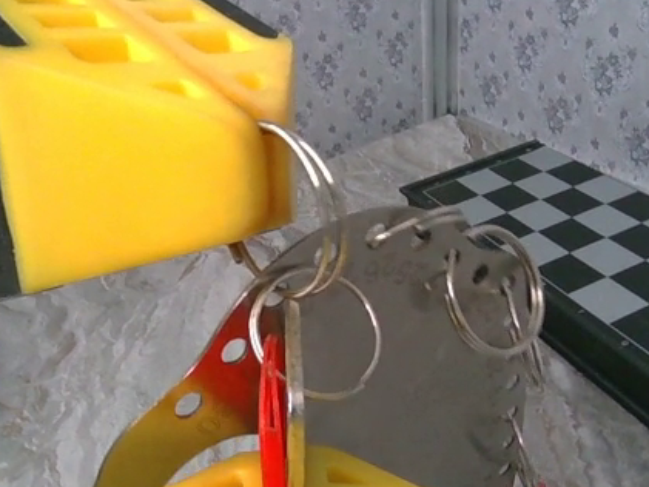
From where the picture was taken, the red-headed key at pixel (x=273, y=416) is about 7.1 cm away.
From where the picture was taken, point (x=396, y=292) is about 13.0 cm away.
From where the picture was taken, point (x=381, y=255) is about 12.8 cm away.
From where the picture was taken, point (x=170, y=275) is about 63.1 cm away.
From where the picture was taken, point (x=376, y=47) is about 84.5 cm away.
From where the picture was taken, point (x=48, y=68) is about 7.1 cm away.
